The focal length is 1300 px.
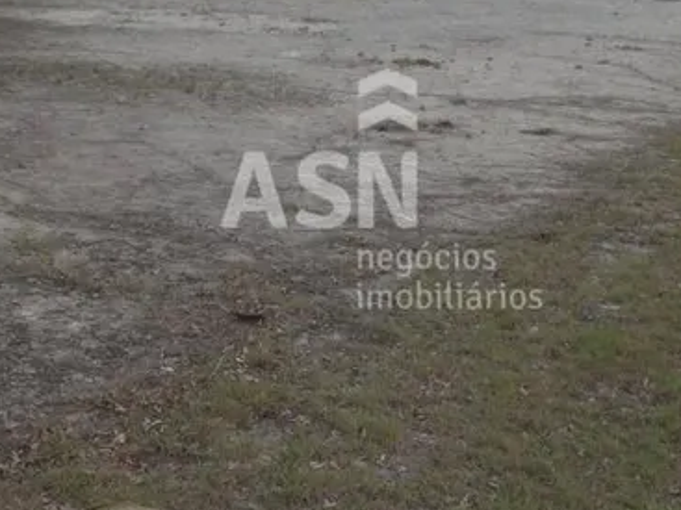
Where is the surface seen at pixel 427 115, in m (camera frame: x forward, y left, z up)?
(9.53, -0.64, 1.02)

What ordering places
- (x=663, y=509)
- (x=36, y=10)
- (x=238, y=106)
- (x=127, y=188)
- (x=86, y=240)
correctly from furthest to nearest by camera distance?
(x=36, y=10), (x=238, y=106), (x=127, y=188), (x=86, y=240), (x=663, y=509)

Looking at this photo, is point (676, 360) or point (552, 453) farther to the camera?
point (676, 360)

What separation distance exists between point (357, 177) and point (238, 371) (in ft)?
10.3

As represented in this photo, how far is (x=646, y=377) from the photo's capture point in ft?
14.7

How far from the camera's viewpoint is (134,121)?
8.78 metres

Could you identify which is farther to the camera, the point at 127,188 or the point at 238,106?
the point at 238,106

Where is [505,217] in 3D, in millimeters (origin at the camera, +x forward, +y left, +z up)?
(6586, -832, 190)

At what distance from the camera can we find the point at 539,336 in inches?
191

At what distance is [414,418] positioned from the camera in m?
4.05

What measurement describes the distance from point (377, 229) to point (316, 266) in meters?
0.72

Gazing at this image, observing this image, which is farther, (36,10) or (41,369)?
(36,10)

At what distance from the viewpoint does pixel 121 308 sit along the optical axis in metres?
4.92

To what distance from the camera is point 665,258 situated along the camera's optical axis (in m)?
5.94

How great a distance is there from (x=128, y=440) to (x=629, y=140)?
590 centimetres

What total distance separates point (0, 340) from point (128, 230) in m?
1.53

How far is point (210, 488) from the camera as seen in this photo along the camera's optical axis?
11.6 ft

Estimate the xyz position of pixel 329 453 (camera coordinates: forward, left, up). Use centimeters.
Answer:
(378, 3, -56)

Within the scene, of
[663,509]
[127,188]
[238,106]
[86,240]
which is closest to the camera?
[663,509]

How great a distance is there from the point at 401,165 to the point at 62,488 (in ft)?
14.8

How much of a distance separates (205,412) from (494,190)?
3.57 meters

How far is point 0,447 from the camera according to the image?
371cm

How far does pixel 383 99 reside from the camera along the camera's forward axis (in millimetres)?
10144
